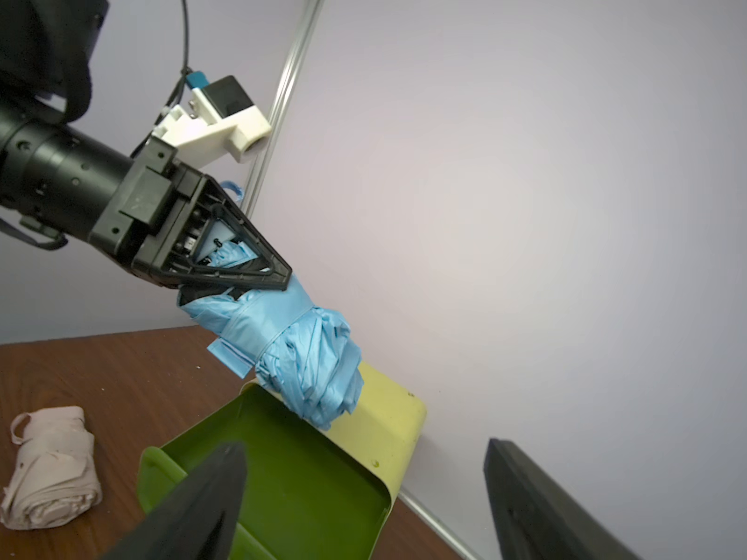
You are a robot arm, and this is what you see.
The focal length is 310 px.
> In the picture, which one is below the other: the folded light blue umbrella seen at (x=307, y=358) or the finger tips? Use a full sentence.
In the picture, the finger tips are below the folded light blue umbrella seen at (x=307, y=358).
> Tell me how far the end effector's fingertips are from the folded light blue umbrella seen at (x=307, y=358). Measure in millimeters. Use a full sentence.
Distance from the claw tips to the folded light blue umbrella seen at (x=307, y=358) is estimated at 124 millimeters.
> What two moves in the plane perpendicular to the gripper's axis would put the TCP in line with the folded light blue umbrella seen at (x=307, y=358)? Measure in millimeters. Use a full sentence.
The in-plane displacement from the gripper axis to the folded light blue umbrella seen at (x=307, y=358) amounts to 28 millimeters left and 53 millimeters down.
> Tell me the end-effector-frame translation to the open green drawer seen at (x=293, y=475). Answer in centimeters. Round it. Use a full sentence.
In the end effector's own frame, reaching the open green drawer seen at (x=293, y=475) takes a move of 6 centimeters left, 26 centimeters down and 16 centimeters forward.
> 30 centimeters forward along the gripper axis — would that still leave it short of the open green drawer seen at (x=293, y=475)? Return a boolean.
false
